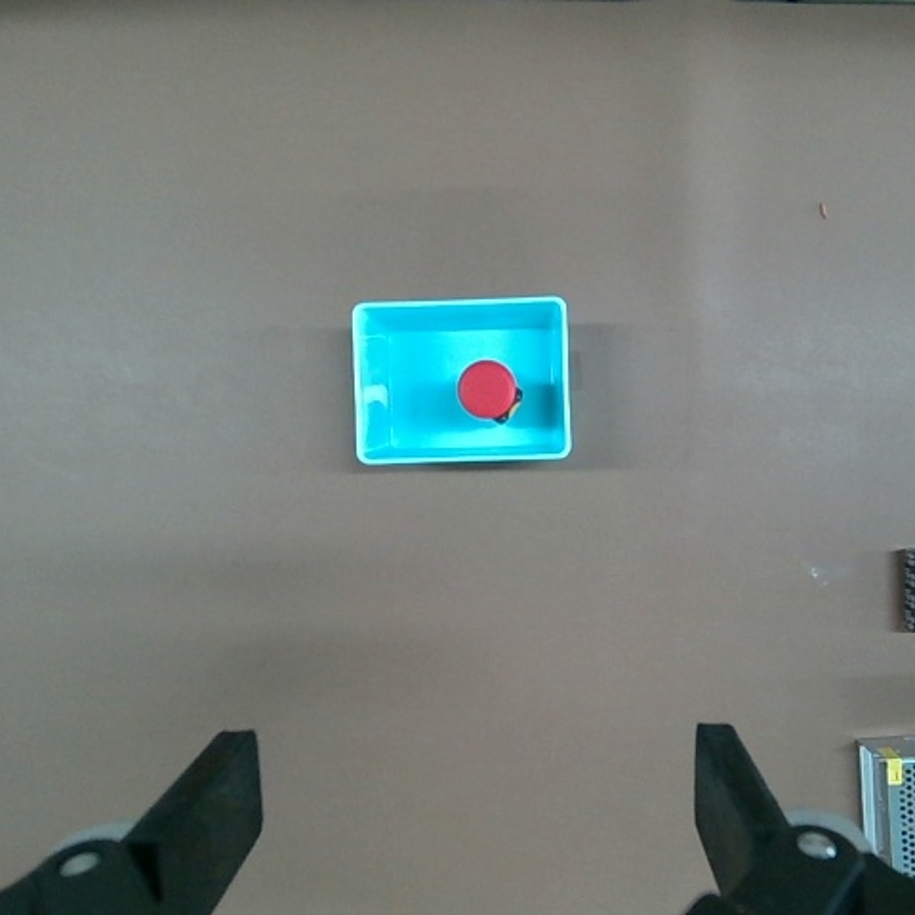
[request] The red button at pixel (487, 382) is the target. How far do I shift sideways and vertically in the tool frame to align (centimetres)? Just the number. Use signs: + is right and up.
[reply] (-1.7, 8.8)
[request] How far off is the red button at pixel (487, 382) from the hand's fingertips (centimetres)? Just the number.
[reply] 34.2
